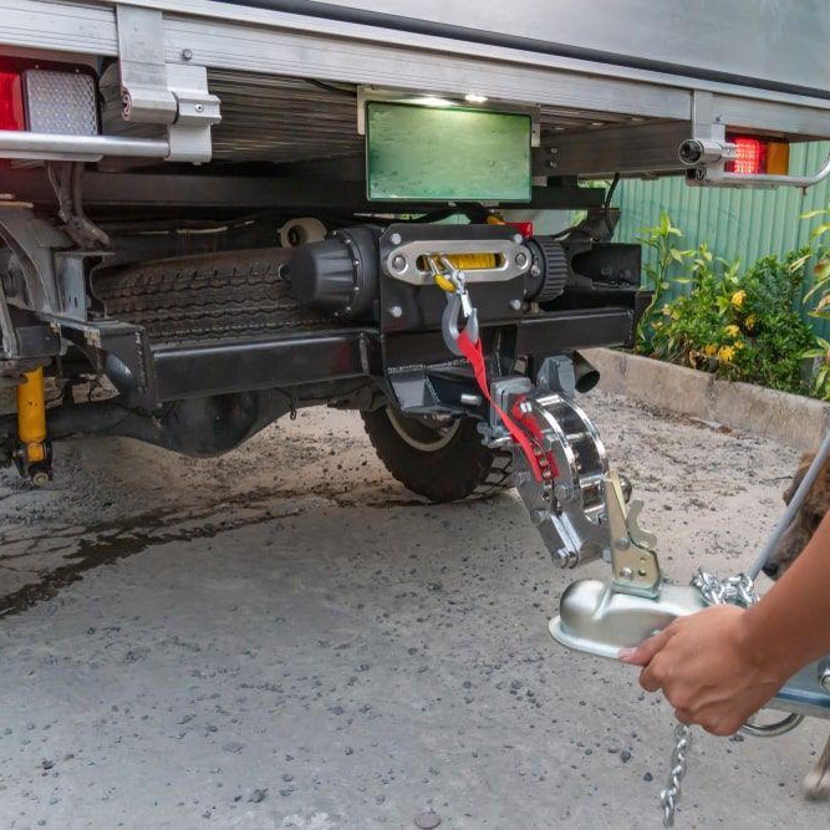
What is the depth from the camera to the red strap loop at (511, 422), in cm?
225.6
